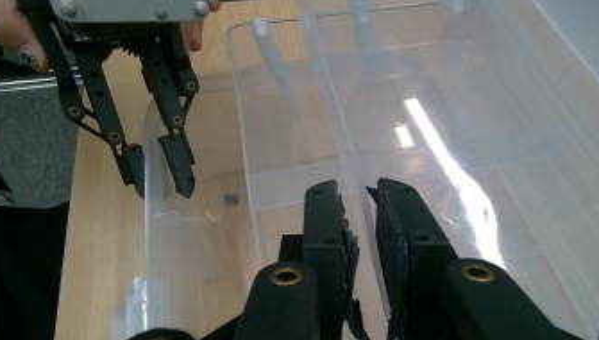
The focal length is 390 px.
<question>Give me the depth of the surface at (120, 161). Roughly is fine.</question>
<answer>Roughly 23 centimeters.</answer>
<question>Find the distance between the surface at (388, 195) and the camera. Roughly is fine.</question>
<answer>Roughly 9 centimeters.</answer>
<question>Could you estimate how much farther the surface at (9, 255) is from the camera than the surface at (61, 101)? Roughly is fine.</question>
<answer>Roughly 12 centimeters.</answer>
